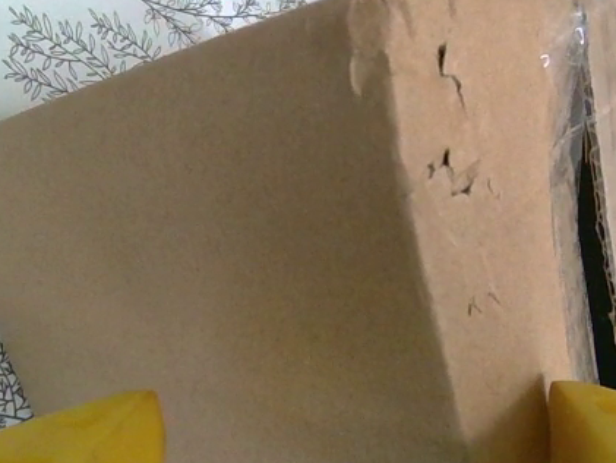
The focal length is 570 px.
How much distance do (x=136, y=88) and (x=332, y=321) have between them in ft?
0.157

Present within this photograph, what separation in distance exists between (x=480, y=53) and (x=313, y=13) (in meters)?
0.027

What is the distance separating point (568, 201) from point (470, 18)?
0.045 meters

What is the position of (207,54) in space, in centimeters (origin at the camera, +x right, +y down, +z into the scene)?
(-1.4, -2.4, 7.8)

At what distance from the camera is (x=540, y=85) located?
9.3 cm

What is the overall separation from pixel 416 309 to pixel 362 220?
0.013m

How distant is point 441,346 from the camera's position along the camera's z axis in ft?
0.234

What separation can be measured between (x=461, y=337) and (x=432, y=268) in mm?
11

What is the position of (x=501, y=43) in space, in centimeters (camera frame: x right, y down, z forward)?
(2.9, -2.8, 8.2)

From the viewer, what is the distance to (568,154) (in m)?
0.103

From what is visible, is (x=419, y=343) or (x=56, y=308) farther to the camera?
(x=56, y=308)

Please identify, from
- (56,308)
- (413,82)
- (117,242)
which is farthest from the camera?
(56,308)

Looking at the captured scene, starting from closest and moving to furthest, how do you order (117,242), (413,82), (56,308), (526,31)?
(413,82)
(526,31)
(117,242)
(56,308)

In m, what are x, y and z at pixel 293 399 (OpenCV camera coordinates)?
(-0.002, 0.026, 0.092)

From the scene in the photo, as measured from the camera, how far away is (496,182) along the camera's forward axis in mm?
81

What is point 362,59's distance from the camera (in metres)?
0.063

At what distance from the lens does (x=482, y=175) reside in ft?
0.256

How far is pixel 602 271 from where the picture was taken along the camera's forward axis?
11.3 cm

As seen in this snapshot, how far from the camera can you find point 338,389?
84 mm

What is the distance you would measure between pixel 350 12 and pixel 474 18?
0.024m

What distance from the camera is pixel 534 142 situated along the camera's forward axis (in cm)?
9.1

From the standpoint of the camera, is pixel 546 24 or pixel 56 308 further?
pixel 56 308
